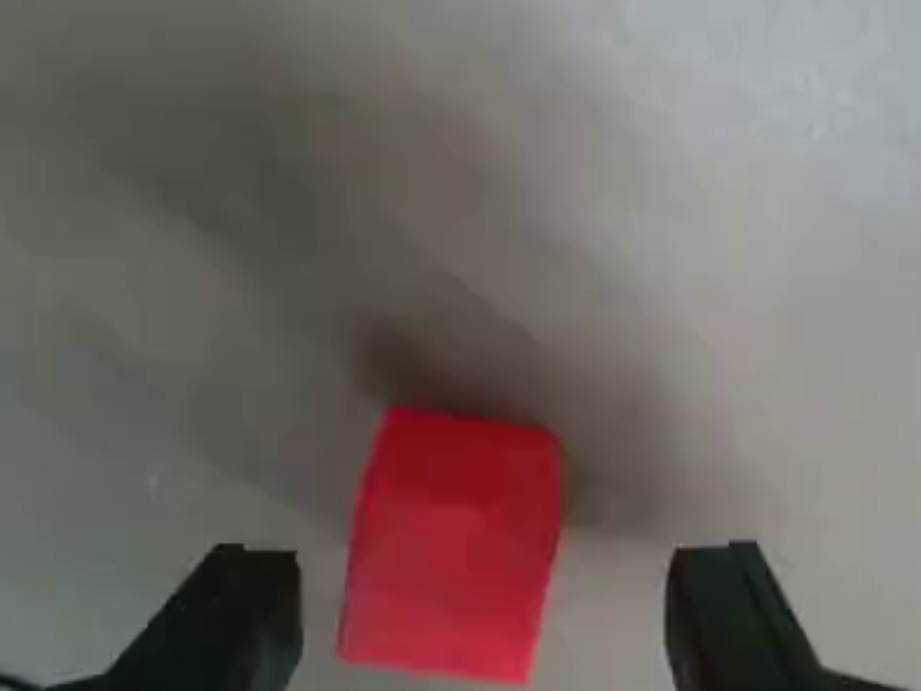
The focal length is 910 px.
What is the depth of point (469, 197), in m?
0.17
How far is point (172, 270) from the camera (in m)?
0.17
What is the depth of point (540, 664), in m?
0.20
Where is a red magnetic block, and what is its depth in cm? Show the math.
Location: (460, 500)
Opposite edges: (434, 672), (474, 419)
Size in pixels = sqrt((474 - 434)^2 + (672 - 419)^2) = 256 px
Physical size: about 4.5 cm
Depth = focal length * physical size / size in pixels = 910 * 4.5 / 256 = 16.0 cm
